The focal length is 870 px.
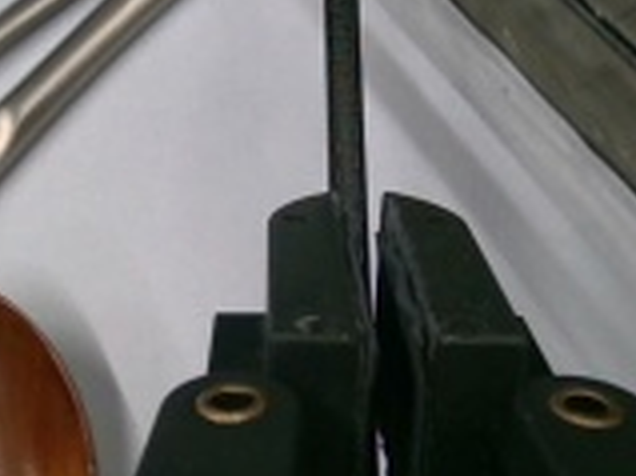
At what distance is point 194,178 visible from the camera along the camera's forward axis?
0.183 metres

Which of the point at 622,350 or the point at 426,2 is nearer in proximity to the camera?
the point at 622,350

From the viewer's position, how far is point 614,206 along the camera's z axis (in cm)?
17.3

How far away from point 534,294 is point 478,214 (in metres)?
0.020

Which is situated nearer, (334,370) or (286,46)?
(334,370)

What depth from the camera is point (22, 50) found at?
20.4 cm

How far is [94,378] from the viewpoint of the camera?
162 mm

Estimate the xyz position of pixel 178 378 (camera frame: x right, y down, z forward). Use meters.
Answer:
(-0.026, 0.026, 0.161)

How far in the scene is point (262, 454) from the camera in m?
0.063

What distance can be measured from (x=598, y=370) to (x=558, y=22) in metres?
0.065

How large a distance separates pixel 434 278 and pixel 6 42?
156 mm

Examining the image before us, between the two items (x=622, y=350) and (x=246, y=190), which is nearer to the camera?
(x=622, y=350)

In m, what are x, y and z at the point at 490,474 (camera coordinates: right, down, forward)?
(0.015, 0.020, 0.076)

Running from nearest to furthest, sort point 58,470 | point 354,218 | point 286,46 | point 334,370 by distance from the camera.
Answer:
1. point 334,370
2. point 354,218
3. point 58,470
4. point 286,46

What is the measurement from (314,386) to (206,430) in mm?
12

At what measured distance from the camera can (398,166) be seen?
0.595 ft

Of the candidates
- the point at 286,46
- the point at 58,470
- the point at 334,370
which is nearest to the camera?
the point at 334,370

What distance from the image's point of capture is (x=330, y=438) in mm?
75

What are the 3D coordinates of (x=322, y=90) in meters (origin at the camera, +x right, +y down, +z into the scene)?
(0.001, -0.033, 0.192)

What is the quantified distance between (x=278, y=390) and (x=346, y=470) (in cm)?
1.1

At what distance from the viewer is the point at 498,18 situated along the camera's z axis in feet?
0.608

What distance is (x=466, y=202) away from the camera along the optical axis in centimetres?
17.6

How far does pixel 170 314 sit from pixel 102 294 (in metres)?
0.015
